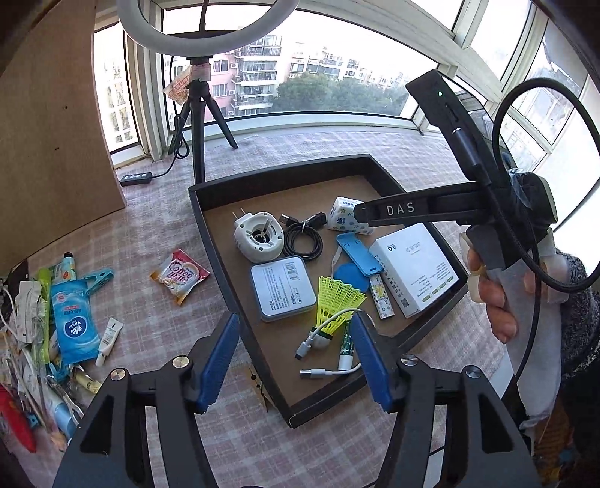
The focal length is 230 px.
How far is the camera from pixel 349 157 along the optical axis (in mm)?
385

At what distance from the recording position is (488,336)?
0.296 metres

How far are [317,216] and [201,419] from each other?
11.80 inches

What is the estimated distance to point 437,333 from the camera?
0.285m

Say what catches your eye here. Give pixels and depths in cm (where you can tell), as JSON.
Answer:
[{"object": "Coffee-mate sachet", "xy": [179, 273], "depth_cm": 26.0}, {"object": "Vinda wipes pack", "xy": [71, 323]}, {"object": "black tray", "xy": [217, 240]}, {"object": "power strip", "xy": [136, 177], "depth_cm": 31.7}, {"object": "coiled black cable", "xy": [303, 240]}, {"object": "wooden panel", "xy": [56, 131]}]

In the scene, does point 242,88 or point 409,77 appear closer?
point 242,88

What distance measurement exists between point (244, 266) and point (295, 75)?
434mm

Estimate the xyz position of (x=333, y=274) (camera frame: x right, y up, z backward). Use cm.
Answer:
(4.7, -2.8, -29.8)

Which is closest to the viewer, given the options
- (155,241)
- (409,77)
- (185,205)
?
(155,241)

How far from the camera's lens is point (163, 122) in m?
0.326

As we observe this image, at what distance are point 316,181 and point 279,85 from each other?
26.0 centimetres

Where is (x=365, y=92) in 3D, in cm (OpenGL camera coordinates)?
(19.2, 45.2, -51.6)

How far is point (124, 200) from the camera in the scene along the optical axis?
0.291m

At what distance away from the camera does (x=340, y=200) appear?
0.306 meters

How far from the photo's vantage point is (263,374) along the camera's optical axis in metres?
0.187

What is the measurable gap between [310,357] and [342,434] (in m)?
0.104

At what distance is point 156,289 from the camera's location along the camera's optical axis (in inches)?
9.63

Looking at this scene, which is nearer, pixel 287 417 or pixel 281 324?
pixel 287 417
